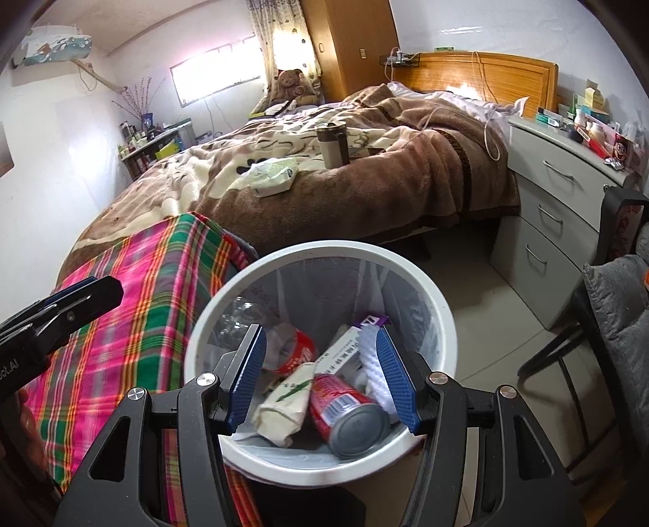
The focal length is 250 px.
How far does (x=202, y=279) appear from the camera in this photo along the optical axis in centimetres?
37.5

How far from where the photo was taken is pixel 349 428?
153 mm

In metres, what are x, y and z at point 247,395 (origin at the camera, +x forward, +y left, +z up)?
(0.084, 0.027, -0.047)

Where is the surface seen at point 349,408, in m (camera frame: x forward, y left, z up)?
(0.159, -0.022, -0.098)

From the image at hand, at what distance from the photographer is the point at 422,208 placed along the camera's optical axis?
597 mm

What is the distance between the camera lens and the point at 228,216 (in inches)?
22.26

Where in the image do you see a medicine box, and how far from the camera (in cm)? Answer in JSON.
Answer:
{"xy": [344, 348], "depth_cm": 26.6}

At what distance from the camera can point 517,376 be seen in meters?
0.505

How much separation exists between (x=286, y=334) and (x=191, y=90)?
279.3 cm

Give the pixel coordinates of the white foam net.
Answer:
[371,364]

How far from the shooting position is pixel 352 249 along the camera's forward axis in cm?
26.7

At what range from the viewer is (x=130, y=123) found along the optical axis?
177.3 centimetres

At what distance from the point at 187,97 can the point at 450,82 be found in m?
2.409

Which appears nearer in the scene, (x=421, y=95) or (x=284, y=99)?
(x=421, y=95)

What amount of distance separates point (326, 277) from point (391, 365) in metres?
0.206

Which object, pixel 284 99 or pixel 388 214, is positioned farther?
pixel 284 99

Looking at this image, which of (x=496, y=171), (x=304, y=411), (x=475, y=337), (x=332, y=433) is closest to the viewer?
(x=332, y=433)

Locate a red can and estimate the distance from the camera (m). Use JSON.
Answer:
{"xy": [344, 412], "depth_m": 0.156}

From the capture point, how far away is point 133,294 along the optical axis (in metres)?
0.299

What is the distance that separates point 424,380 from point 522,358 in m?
0.779

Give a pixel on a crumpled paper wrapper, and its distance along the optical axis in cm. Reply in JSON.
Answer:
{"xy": [284, 405], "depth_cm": 18.8}

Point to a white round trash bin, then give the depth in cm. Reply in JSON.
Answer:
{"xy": [440, 308], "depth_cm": 18.8}
